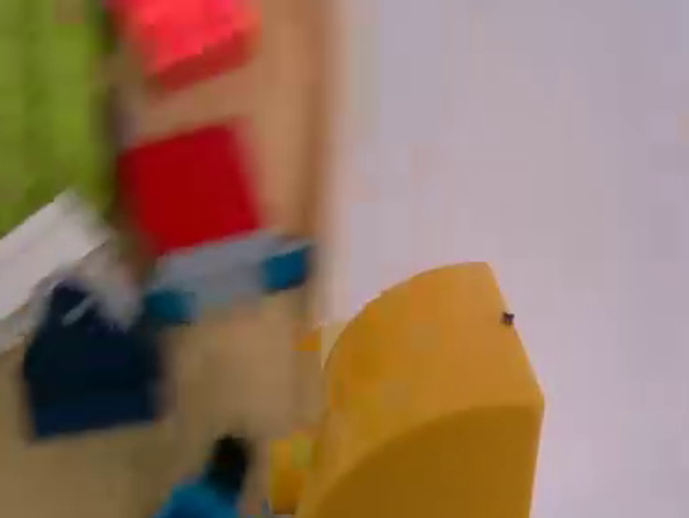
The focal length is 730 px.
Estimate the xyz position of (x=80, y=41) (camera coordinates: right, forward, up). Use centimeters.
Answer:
(-7.0, 19.9, 5.8)

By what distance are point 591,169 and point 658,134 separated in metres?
0.025

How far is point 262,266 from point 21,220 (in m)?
0.063

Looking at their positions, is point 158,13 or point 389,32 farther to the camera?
point 389,32

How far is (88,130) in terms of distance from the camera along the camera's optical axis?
0.189 m

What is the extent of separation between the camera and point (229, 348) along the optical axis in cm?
21.1

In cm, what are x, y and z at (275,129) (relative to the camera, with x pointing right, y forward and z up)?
(-2.0, 22.1, 3.9)

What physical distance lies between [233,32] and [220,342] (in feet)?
0.288

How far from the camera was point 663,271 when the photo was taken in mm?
221

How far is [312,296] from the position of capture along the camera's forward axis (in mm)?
212

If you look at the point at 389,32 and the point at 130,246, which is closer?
the point at 130,246

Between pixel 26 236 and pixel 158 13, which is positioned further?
pixel 158 13

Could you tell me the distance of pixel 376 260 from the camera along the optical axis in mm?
219

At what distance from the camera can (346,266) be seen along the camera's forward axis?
0.716ft

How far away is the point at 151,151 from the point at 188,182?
12 mm

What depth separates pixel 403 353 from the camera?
0.071 metres

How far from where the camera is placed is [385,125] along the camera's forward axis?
22.6 cm
